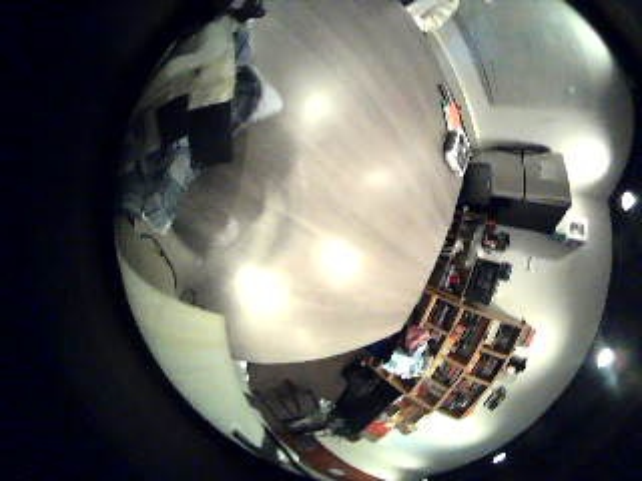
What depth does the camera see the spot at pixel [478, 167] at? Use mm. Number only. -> 1361
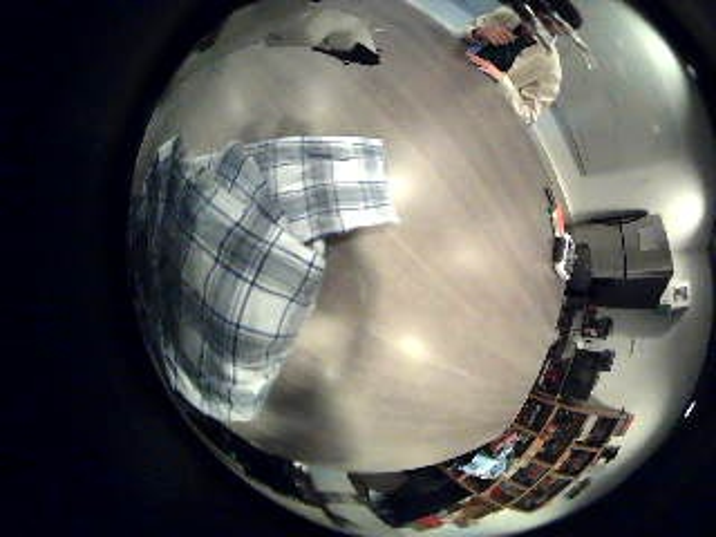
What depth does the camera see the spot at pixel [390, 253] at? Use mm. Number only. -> 207
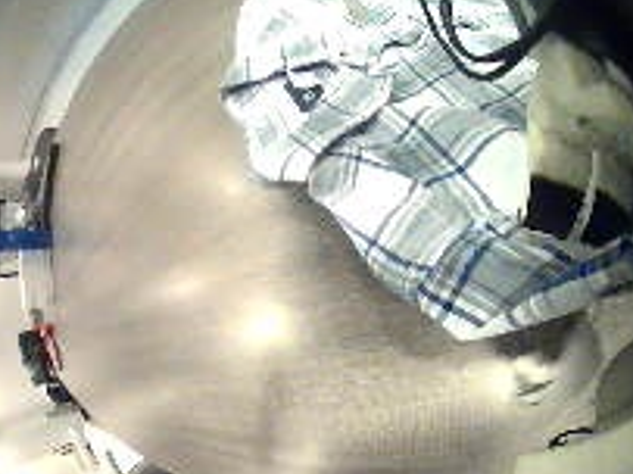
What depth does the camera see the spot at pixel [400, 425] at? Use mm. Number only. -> 122
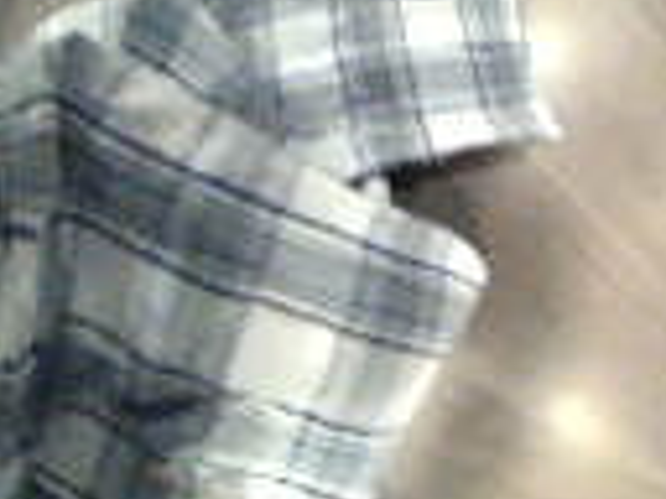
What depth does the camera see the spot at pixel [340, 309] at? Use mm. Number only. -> 140
